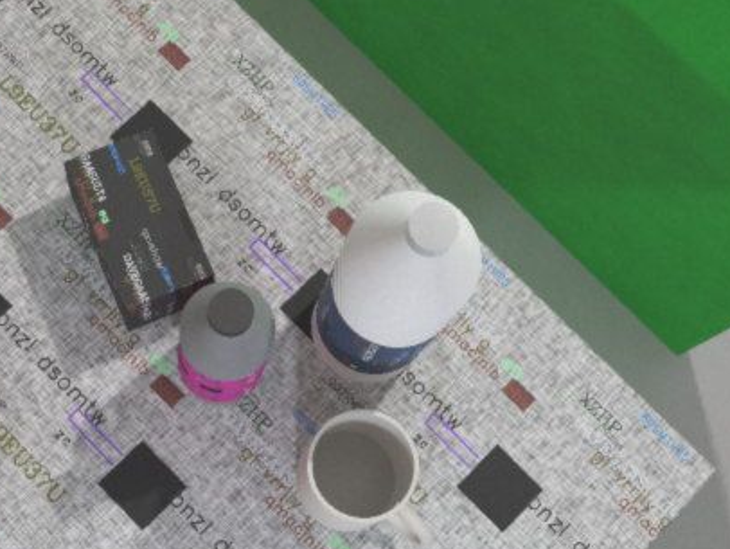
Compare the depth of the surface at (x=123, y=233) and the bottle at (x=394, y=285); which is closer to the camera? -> the bottle at (x=394, y=285)
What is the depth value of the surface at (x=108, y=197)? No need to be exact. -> ~112 cm
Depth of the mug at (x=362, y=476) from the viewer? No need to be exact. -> ~117 cm
